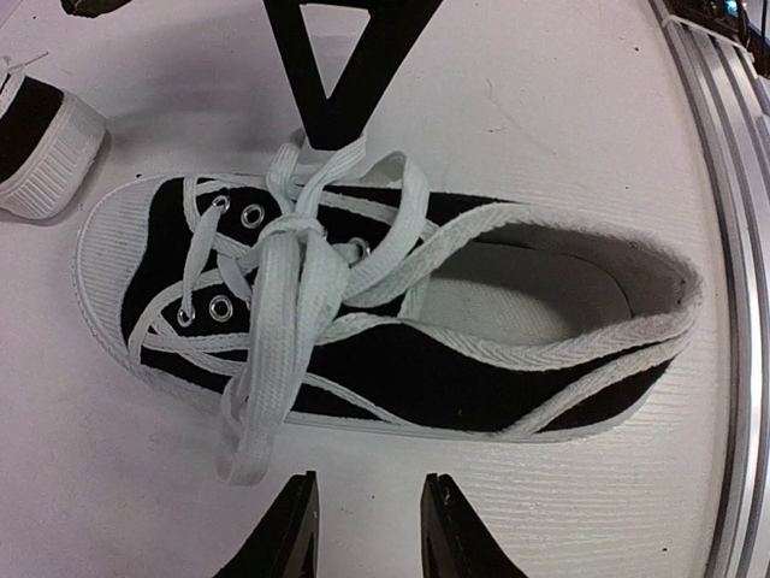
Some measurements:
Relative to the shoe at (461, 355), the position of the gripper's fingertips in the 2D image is lower.
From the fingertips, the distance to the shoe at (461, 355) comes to 4 cm.
